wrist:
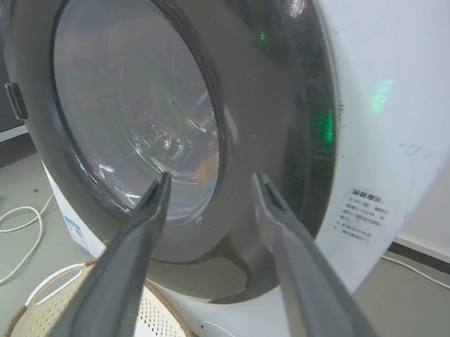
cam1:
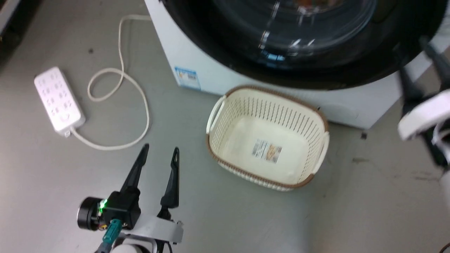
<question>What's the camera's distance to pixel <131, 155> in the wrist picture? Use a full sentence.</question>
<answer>Relative to the camera, pixel <131, 155> in the wrist picture sits at a depth of 15 inches.</answer>
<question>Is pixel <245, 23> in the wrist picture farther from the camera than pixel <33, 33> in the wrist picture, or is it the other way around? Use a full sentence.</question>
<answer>Between pixel <245, 23> in the wrist picture and pixel <33, 33> in the wrist picture, the one lying at greater depth is pixel <33, 33> in the wrist picture.</answer>
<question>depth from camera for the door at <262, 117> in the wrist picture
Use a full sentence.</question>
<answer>Along the camera's viewing axis, the door at <262, 117> in the wrist picture is 6 inches out.</answer>
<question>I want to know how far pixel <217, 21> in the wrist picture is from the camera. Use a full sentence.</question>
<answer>The camera depth at pixel <217, 21> in the wrist picture is 6 inches.</answer>
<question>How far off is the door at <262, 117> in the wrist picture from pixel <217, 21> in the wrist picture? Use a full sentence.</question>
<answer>The vector from pixel <217, 21> in the wrist picture to the door at <262, 117> in the wrist picture has a length of 3 inches.</answer>
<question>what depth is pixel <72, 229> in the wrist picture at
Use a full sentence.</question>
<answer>Pixel <72, 229> in the wrist picture sits 23 inches from the camera.</answer>
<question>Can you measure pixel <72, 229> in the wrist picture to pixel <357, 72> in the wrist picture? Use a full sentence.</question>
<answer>The real-world distance between pixel <72, 229> in the wrist picture and pixel <357, 72> in the wrist picture is approximately 28 inches.</answer>
